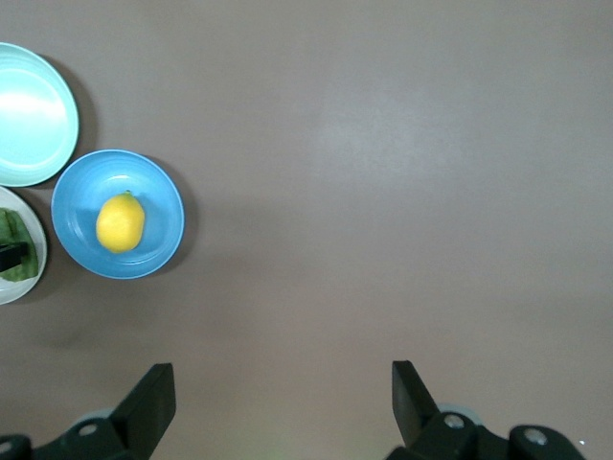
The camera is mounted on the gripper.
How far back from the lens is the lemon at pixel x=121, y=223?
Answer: About 52.0 cm
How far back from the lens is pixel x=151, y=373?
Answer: About 13.8 cm
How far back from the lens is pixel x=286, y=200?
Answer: About 58.4 cm
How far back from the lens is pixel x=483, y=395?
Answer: About 64.9 cm
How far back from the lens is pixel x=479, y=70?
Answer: About 55.4 cm
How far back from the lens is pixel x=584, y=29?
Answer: About 54.7 cm
